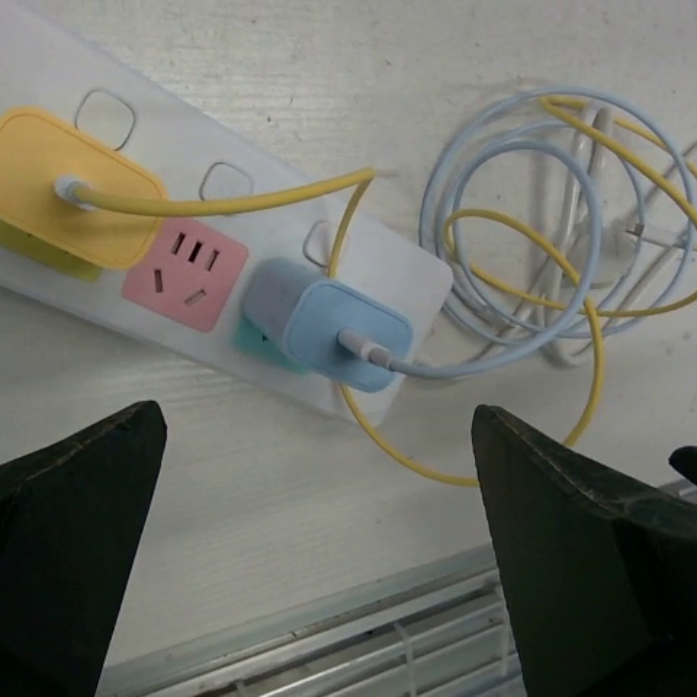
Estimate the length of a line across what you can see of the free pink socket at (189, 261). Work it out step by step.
Real size ≈ 3.4 cm
Edges: (162, 316), (207, 227)
Apparent size = sqrt((207 - 162)^2 + (316 - 227)^2) = 100 px
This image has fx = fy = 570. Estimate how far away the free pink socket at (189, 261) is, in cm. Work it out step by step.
Distance = focal length * real size / apparent size = 570 * 3.4 / 100 = 19.4 cm
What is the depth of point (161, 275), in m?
0.191
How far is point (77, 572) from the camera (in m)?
0.104
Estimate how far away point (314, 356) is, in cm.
17.1
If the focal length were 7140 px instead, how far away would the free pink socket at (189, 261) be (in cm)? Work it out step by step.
Distance = focal length * real size / apparent size = 7140 * 3.4 / 100 = 242.8 cm
